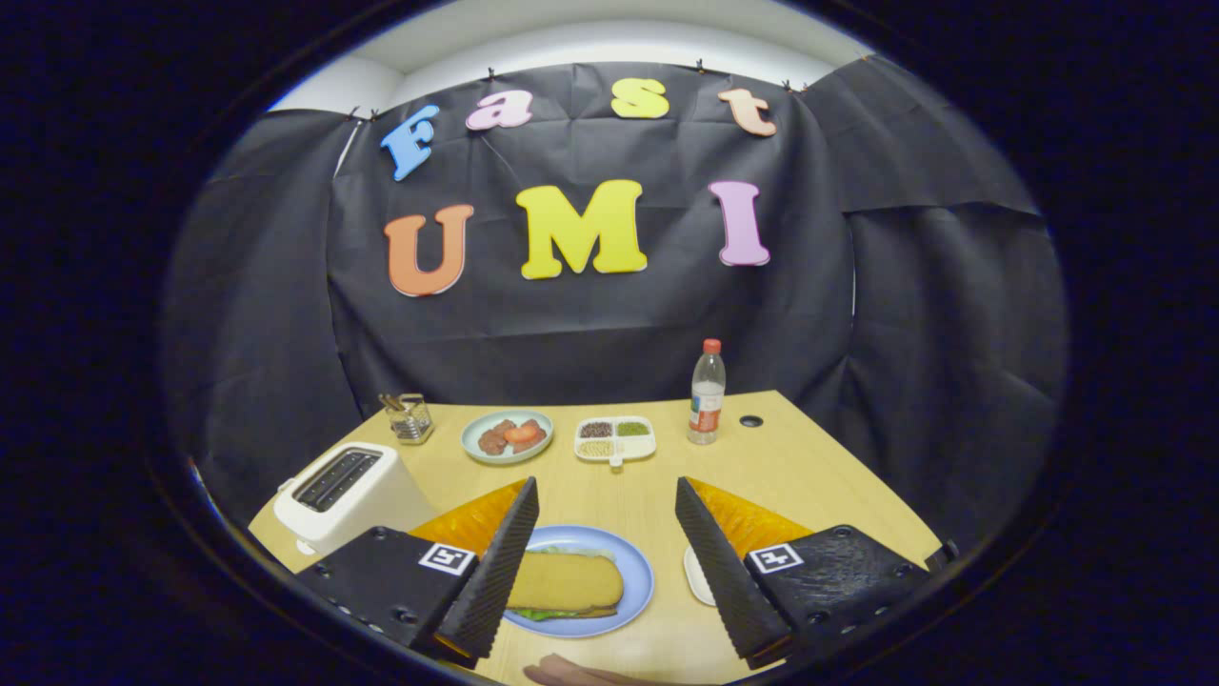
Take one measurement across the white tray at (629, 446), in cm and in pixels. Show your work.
True size ≈ 15.9 cm
Edges: (573, 444), (655, 440)
Size in the image = sqrt((655 - 573)^2 + (444 - 440)^2) = 82 px
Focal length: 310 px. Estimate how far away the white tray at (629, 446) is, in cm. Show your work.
Depth = focal length * true size / size in the image = 310 * 15.9 / 82 = 60.1 cm
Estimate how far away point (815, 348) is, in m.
0.888
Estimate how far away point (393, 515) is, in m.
0.228
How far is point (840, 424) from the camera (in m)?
0.891
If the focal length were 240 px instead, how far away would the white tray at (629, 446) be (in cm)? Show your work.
Depth = focal length * true size / size in the image = 240 * 15.9 / 82 = 46.5 cm
